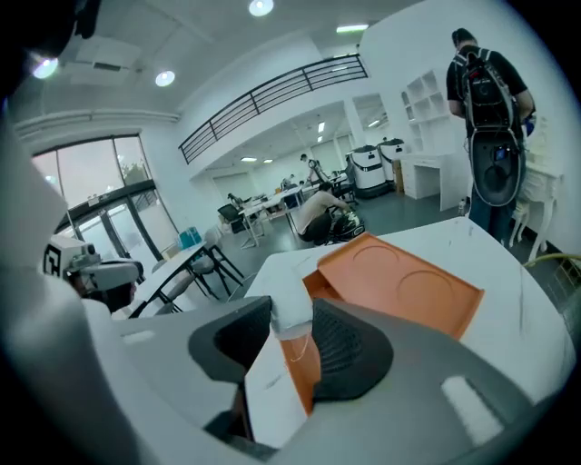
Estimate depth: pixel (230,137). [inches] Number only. 124.2
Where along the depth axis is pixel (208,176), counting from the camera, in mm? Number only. 4788
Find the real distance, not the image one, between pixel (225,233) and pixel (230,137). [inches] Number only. 125.0
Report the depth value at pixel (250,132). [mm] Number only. 3015
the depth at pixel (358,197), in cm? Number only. 283.1
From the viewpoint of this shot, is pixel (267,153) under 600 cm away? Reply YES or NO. YES
